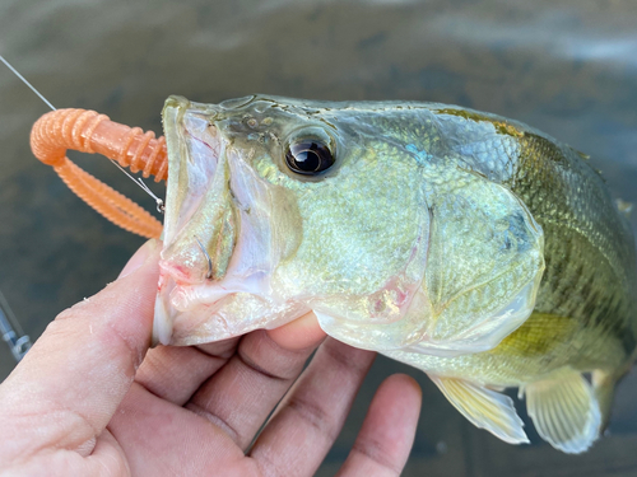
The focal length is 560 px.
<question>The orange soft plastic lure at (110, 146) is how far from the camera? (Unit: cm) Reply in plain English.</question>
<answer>The z-distance from the camera to the orange soft plastic lure at (110, 146) is 14.4 cm.</answer>
